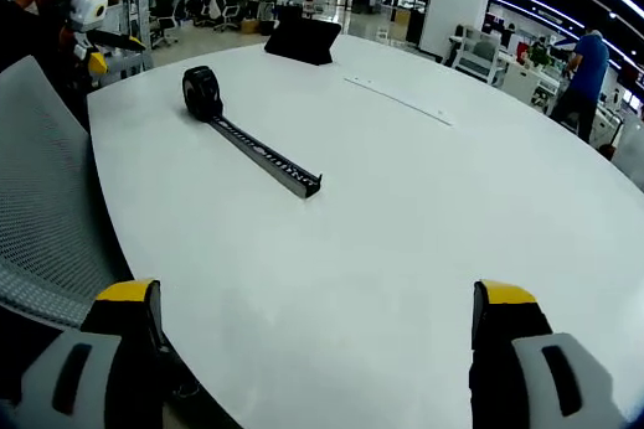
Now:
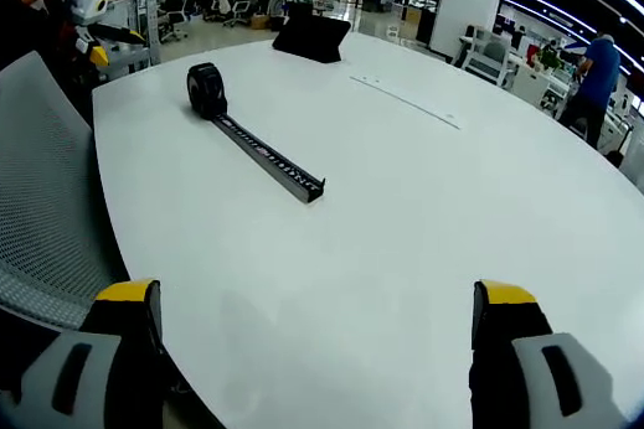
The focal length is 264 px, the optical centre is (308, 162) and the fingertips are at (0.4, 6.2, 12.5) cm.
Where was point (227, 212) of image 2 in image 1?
[227, 210]
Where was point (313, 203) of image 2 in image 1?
[310, 199]
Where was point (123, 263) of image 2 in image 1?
[126, 262]
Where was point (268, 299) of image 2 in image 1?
[269, 298]
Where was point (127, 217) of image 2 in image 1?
[127, 217]
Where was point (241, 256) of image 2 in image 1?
[242, 251]
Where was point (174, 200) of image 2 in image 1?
[174, 199]
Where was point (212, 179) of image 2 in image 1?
[211, 178]
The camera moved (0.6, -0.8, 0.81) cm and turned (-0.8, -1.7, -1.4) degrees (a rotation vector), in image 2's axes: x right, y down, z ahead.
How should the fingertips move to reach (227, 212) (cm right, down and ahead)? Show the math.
Match in image 1: (227, 210)
Lens distortion: small
Corrected for the turn = (227, 210) rotated by (0.8, 1.7, 1.4) degrees = (235, 204)
Parallax in x = 235 - 227 = 8 px, too small to triangulate
Depth: about 27.7 cm
Right of the camera: about -8.9 cm
Down from the camera: about 5.6 cm
Offset = (right, down, depth) - fingertips = (-8.9, 5.6, 27.7) - (0.4, 6.2, 12.5) = (-9.3, -0.6, 15.2) cm
If I closed now, would that point be between the fingertips? no
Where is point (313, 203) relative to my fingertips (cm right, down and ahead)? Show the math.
Match in image 1: (310, 199)
Lens distortion: small
Corrected for the turn = (310, 199) rotated by (0.8, 1.7, 1.4) degrees = (317, 195)
Parallax in y = 195 - 203 = -8 px, too small to triangulate
Depth: about 30.0 cm
Right of the camera = (x - centre x) * depth / focal length = (313 - 308) * 30.0 / 264 = 0.6 cm
Down from the camera = (y - centre y) * depth / focal length = (203 - 162) * 30.0 / 264 = 4.7 cm
Offset = (right, down, depth) - fingertips = (0.6, 4.7, 30.0) - (0.4, 6.2, 12.5) = (0.2, -1.5, 17.5) cm
If I closed now, would that point be between the fingertips? no
